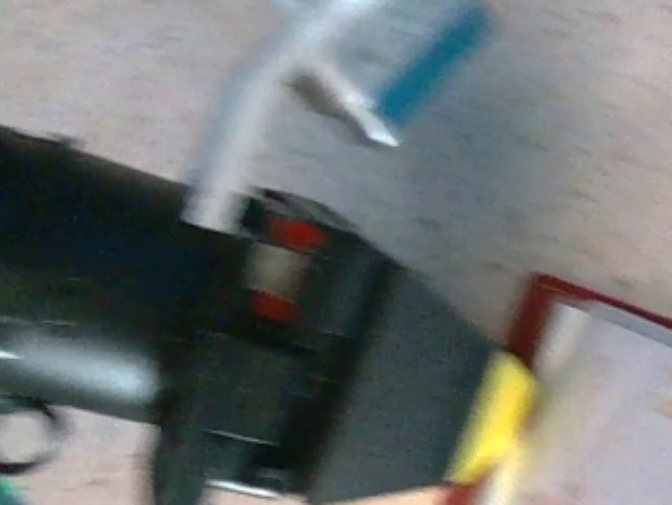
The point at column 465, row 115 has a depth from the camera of 259 mm.
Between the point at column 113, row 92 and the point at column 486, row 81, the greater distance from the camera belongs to the point at column 113, row 92.
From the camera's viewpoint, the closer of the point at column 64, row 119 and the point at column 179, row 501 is the point at column 179, row 501.
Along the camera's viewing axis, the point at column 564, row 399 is 218 mm out.
